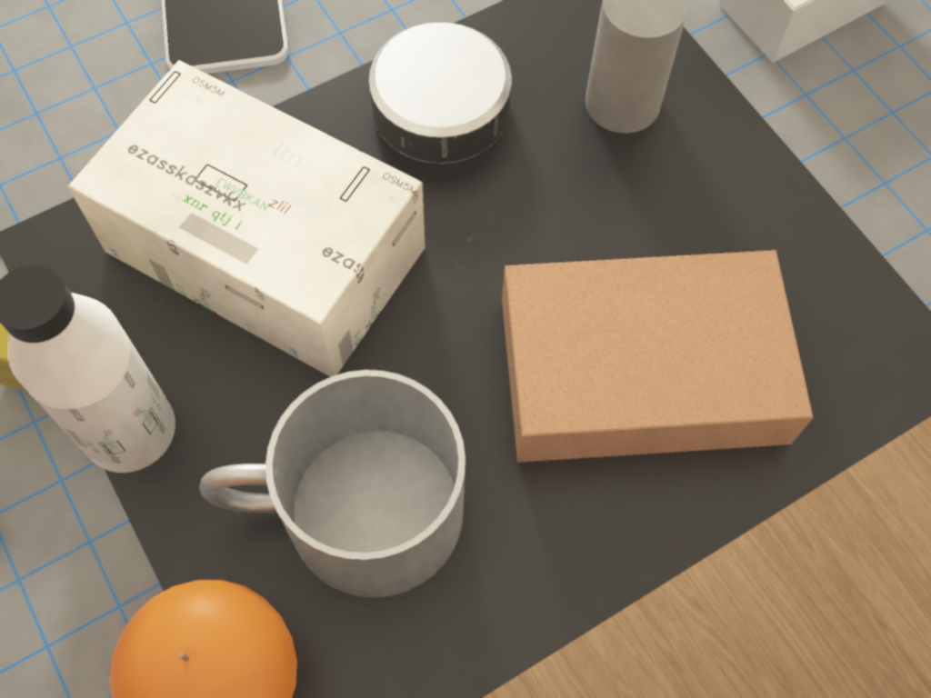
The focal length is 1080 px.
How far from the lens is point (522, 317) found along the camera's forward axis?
56.9 cm

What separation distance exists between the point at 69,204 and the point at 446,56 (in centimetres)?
24.1

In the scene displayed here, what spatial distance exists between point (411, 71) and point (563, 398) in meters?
0.23

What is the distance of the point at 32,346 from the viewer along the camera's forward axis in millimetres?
457

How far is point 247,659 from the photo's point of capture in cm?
46.7

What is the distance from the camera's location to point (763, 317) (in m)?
0.57

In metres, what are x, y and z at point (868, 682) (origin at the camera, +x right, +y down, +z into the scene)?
(0.506, 0.418, 1.362)

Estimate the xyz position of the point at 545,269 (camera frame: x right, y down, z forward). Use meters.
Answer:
(0.043, -0.043, 0.582)

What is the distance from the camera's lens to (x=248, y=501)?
54.1 cm

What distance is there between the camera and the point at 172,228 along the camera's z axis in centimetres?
55.7

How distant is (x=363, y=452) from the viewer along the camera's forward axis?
57.6 cm

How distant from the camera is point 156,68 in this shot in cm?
68.7

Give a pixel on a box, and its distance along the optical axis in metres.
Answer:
[652, 356], 0.561 metres

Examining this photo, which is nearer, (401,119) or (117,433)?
(117,433)

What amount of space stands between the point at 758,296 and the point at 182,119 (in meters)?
0.32

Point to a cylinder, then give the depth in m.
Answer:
(633, 61), 0.610 m

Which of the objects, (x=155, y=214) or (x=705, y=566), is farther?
(x=705, y=566)

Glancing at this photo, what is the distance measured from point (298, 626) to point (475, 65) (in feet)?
1.10
